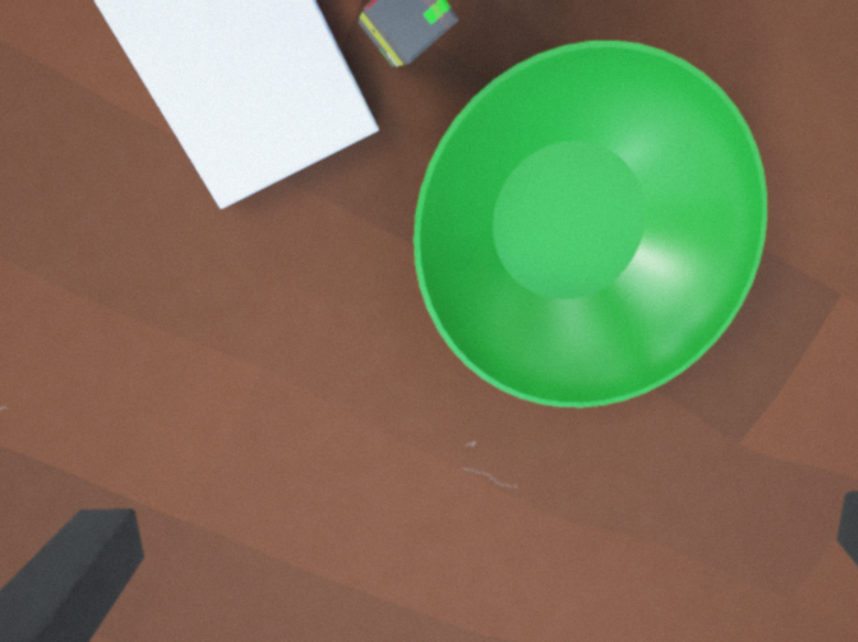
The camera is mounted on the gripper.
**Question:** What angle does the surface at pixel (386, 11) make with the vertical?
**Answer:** Approximately 89 deg.

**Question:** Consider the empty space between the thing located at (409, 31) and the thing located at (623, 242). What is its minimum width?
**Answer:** Approximately 1.7 centimeters.

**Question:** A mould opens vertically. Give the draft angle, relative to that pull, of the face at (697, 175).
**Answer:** Approximately 47 deg.

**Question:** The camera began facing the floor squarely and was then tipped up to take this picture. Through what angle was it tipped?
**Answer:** Approximately 18 deg.

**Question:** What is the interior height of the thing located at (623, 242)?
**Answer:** Approximately 2.6 centimeters.

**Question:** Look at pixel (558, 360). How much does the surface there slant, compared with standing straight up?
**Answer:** Approximately 45 deg.

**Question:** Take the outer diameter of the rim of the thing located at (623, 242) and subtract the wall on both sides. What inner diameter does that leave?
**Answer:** Approximately 9.8 centimeters.

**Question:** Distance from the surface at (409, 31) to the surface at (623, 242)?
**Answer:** Approximately 10.3 centimeters.

